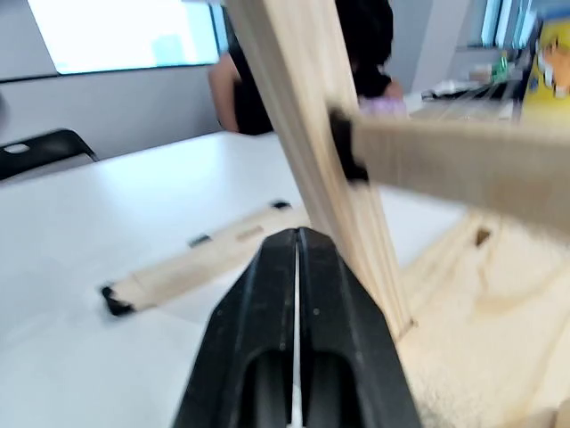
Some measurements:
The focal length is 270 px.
<question>distance the spot at pixel x=472, y=411 and the spot at pixel x=23, y=407
[1] 24.6 centimetres [2] 36.1 centimetres [3] 53.1 centimetres [4] 16.7 centimetres</question>
<answer>1</answer>
<question>Find the real distance, not the image one, between the spot at pixel x=460, y=289 and the spot at pixel x=26, y=346.
[1] 8.1 centimetres [2] 63.2 centimetres [3] 16.1 centimetres [4] 31.9 centimetres</question>
<answer>4</answer>
<question>which is nearer, the spot at pixel x=472, y=411 or the spot at pixel x=341, y=54
[1] the spot at pixel x=341, y=54 [2] the spot at pixel x=472, y=411</question>
<answer>1</answer>
<question>Give an estimate of the distance between the spot at pixel x=526, y=359 and the spot at pixel x=236, y=253.
[1] 21.9 centimetres [2] 36.0 centimetres [3] 13.3 centimetres</question>
<answer>1</answer>
<question>closer to camera: the spot at pixel x=26, y=346 or the spot at pixel x=526, y=359?
[1] the spot at pixel x=526, y=359 [2] the spot at pixel x=26, y=346</question>
<answer>1</answer>
<question>Can you tell if the spot at pixel x=23, y=407 is more than 10 centimetres away from the camera?
[1] Yes [2] No</question>
<answer>1</answer>
